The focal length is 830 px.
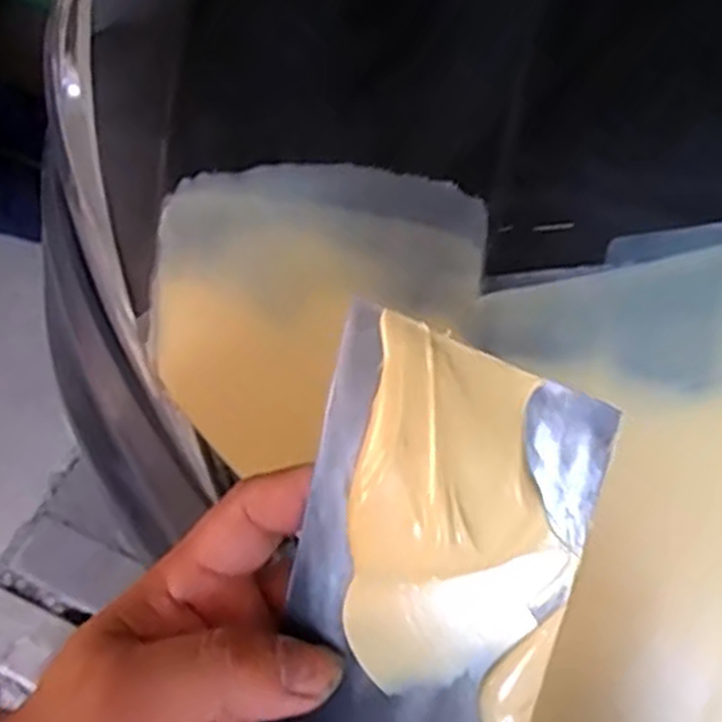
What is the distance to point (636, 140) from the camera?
15.25 inches

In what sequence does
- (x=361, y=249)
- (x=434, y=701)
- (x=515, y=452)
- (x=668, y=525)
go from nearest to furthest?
(x=515, y=452) → (x=434, y=701) → (x=668, y=525) → (x=361, y=249)

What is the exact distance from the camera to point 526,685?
0.736 ft

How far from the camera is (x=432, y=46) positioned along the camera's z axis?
422mm

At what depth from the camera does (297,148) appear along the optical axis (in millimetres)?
417

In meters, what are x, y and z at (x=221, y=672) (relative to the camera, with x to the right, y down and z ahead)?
(-0.036, 0.080, 0.214)

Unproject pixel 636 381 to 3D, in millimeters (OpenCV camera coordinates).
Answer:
(119, 9, 359)

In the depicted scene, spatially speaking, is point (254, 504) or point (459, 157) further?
point (459, 157)

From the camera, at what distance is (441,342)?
0.700 ft

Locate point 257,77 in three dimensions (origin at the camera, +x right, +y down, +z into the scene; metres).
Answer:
(-0.052, -0.144, 0.418)

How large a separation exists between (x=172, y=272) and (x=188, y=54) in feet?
0.384

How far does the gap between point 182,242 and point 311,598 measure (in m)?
0.238

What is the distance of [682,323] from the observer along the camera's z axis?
36.3cm

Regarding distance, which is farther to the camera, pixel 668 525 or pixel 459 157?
pixel 459 157

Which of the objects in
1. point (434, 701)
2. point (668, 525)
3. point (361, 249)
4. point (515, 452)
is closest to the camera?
point (515, 452)

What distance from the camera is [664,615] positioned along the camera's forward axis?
13.67 inches

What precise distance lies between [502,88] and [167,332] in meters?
0.206

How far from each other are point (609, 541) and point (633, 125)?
19.2cm

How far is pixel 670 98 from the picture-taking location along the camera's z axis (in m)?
0.392

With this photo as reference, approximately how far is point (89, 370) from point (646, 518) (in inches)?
19.89

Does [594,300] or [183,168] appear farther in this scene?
[183,168]

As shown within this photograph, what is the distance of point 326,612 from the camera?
235 millimetres

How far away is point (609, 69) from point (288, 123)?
15.8 centimetres
